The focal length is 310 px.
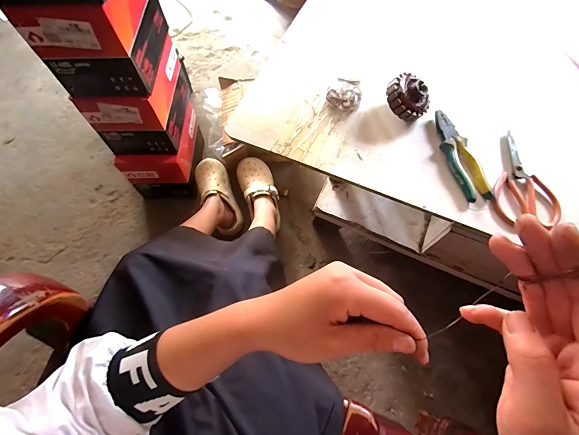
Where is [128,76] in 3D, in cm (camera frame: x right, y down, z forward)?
(-33.6, -29.3, 65.6)

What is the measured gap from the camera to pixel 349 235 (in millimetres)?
985

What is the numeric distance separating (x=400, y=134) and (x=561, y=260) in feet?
1.55

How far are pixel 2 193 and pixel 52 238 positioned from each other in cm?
24.9

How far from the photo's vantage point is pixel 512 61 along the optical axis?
2.332 feet

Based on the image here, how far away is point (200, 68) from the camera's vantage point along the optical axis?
4.170ft

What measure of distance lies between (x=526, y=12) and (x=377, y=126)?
0.59 metres

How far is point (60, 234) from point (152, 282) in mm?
722

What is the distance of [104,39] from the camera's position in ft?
1.90

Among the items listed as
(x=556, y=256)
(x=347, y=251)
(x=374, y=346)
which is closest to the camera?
(x=556, y=256)

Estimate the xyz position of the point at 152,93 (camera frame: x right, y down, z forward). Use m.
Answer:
(-0.315, -0.284, 0.720)

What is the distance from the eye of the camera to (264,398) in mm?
455

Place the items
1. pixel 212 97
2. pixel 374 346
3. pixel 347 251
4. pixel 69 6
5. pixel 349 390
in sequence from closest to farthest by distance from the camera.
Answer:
1. pixel 374 346
2. pixel 69 6
3. pixel 349 390
4. pixel 347 251
5. pixel 212 97

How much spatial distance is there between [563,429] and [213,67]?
55.16 inches

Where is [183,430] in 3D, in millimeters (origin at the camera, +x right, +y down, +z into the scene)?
(-136, 274, 404)

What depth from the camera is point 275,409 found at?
45.5 cm

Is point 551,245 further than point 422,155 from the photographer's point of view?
No

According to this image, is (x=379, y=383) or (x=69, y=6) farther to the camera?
(x=379, y=383)

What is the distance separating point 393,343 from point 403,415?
74.1 centimetres

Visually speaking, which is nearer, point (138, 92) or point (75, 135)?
point (138, 92)

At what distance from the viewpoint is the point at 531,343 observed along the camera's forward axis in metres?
0.18

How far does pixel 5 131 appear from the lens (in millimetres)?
1157

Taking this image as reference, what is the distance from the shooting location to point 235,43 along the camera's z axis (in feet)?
4.54
